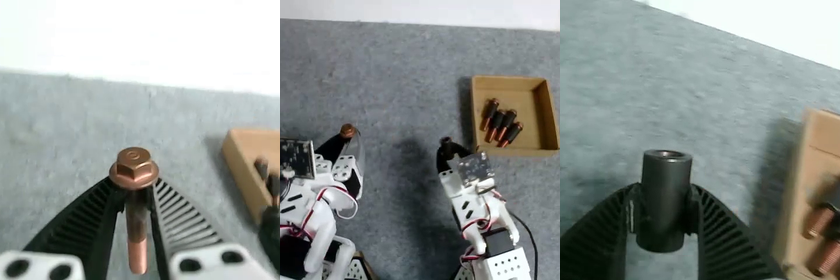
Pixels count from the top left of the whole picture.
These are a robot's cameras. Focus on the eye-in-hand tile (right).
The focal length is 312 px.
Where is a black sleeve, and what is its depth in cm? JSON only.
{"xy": [664, 198], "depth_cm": 11.8}
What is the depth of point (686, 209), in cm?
12.3
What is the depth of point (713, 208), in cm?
11.3
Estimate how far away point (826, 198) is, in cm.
24.4
